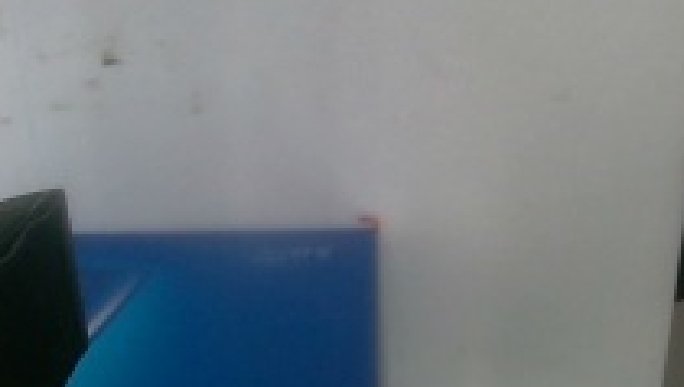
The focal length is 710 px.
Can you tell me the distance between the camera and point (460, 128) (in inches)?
12.34

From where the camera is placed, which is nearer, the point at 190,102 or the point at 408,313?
the point at 190,102

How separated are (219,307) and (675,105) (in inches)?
8.36

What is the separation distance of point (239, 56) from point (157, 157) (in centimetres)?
6.0

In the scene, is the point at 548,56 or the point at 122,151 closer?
the point at 548,56

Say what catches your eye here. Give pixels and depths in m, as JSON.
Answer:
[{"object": "blue box", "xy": [223, 333], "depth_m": 0.241}]

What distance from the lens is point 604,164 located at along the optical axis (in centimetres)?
31.6

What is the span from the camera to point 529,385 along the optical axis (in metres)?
0.354

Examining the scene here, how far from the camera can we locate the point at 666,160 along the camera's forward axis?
1.033ft

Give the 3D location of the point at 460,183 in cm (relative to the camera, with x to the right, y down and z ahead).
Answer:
(5.4, -0.4, 32.1)

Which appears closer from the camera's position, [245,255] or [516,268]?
[245,255]

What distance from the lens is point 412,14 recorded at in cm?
29.8

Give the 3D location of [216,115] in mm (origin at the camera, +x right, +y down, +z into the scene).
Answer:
(-55, -35, 315)

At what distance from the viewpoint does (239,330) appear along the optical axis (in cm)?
24.3

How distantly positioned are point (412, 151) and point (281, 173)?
0.060m

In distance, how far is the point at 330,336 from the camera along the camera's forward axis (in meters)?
0.237

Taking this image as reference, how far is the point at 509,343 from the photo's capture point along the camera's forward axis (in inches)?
13.65

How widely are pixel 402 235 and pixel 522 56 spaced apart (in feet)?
0.319
